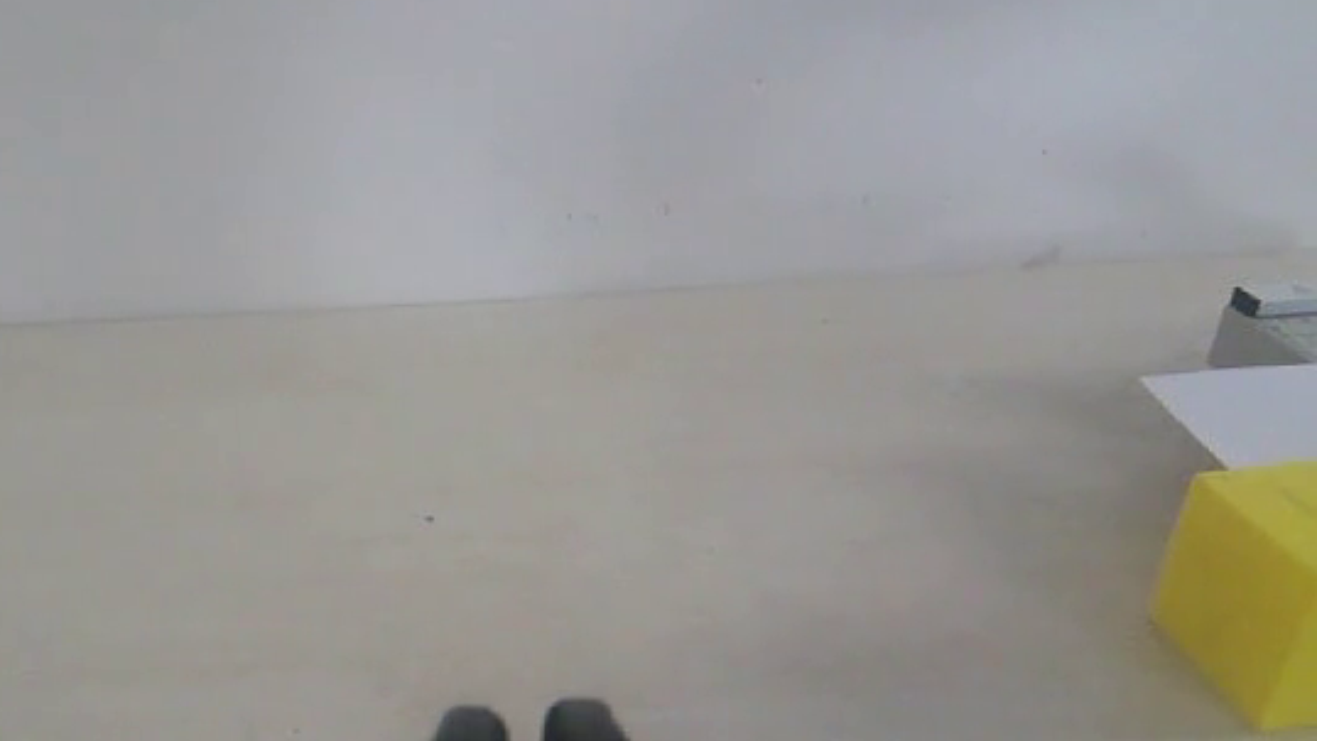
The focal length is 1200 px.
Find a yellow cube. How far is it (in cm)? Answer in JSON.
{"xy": [1237, 582], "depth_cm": 37.9}
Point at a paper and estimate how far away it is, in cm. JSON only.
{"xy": [1254, 415], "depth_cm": 49.4}
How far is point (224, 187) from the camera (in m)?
0.63
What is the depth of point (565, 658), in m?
0.41
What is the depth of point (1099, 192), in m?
0.69
